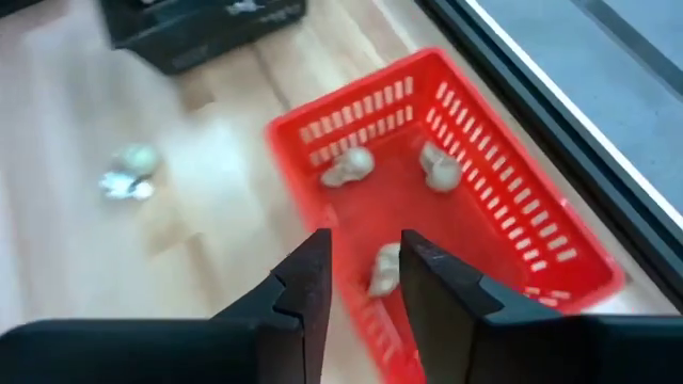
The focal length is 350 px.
Figure out whether the red basket seen at (x=504, y=222) lies left or right of the hand.
Right
Nearest to the fingers out of the black basket seen at (x=178, y=32) and the small white trinket seen at (x=354, y=164)?
The small white trinket
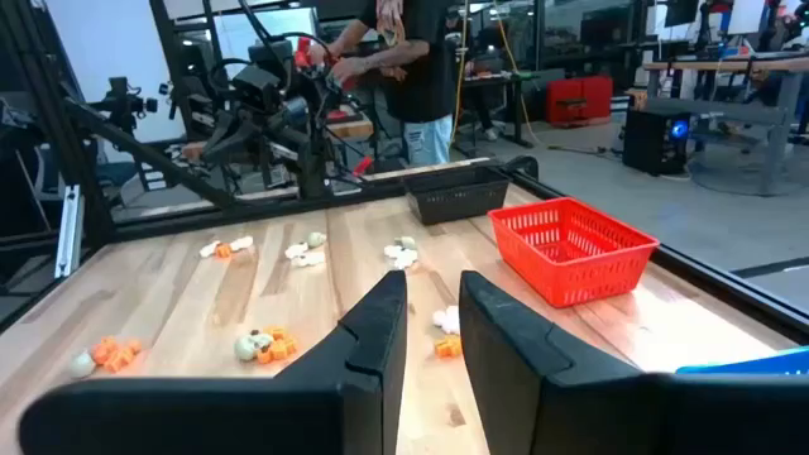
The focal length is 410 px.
Figure out whether the red basket seen at (x=579, y=263) lies left or right of the hand.
Right
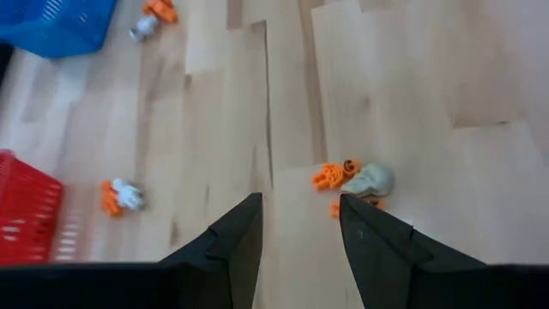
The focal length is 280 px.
Figure out whether the red basket seen at (x=31, y=191) lies left or right of the hand.
Left
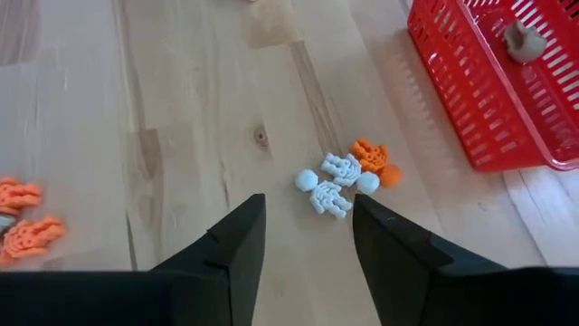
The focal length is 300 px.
Figure out whether the red basket seen at (x=511, y=100) lies left or right of the hand.
Right
